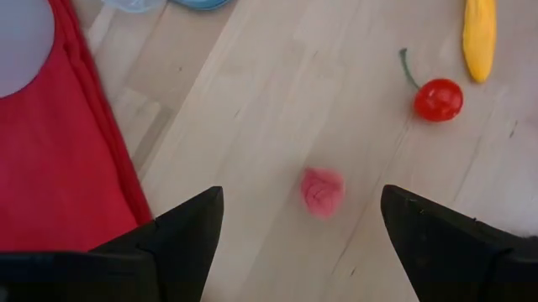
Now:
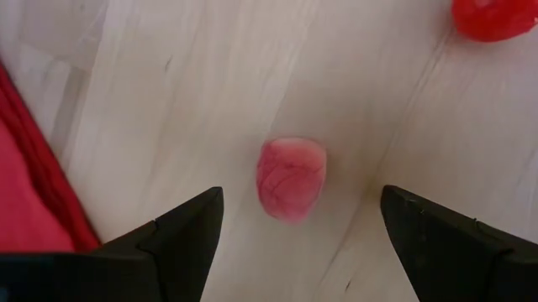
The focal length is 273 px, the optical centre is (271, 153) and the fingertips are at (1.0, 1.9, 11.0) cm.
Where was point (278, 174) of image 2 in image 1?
[318, 185]
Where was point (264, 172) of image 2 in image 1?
[308, 184]
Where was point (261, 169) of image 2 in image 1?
[306, 182]
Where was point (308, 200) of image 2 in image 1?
[335, 203]
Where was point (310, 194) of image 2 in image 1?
[334, 200]
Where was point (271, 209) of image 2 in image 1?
[313, 207]
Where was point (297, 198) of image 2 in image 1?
[329, 201]
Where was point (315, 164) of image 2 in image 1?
[339, 181]
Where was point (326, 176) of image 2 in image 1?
[345, 190]
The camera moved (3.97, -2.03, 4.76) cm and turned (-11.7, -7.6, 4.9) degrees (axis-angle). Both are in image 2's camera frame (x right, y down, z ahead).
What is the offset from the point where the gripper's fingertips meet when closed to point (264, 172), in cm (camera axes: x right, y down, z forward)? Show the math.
In image 1: (308, 184)
Lens distortion: small
Without the rotation = (308, 184) rotated by (11.7, 7.6, -4.9) degrees = (346, 123)
Disparity in x = 346 − 264 = 82 px
Pixels from centre = 346 − 271 = 75 px
Depth = (focal length × move right − pixels from centre × move ahead) / disparity = (273 × 3.97 − 75 × 4.76) / 82 = (1083.81 − 357) / 82 = 726.81 / 82 = 8.9 cm
Right of the camera = (x − centre x) × depth / focal length = (264 − 271) × 8.9 / 273 = -0.2 cm
Down from the camera = (y − centre y) × depth / focal length = (172 − 153) × 8.9 / 273 = 0.6 cm
From the fingertips = (right, down, depth) − fingertips = (-0.2, 0.6, 8.9) − (1.0, 1.9, 11.0) = (-1.2, -1.3, -2.1) cm
Between the fingers? no
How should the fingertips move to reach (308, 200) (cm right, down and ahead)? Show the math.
In image 1: (335, 203)
Lens distortion: small
Without the rotation = (335, 203) rotated by (11.7, 7.6, -4.9) degrees = (375, 140)
Disparity in x = 375 − 308 = 67 px
Pixels from centre = 375 − 271 = 104 px
Depth = (focal length × move right − pixels from centre × move ahead) / disparity = (273 × 3.97 − 104 × 4.76) / 67 = (1083.81 − 495.04) / 67 = 588.77 / 67 = 8.8 cm
Right of the camera = (x − centre x) × depth / focal length = (308 − 271) × 8.8 / 273 = 1.2 cm
Down from the camera = (y − centre y) × depth / focal length = (200 − 153) × 8.8 / 273 = 1.5 cm
From the fingertips = (right, down, depth) − fingertips = (1.2, 1.5, 8.8) − (1.0, 1.9, 11.0) = (0.2, -0.4, -2.2) cm
Between the fingers? maybe
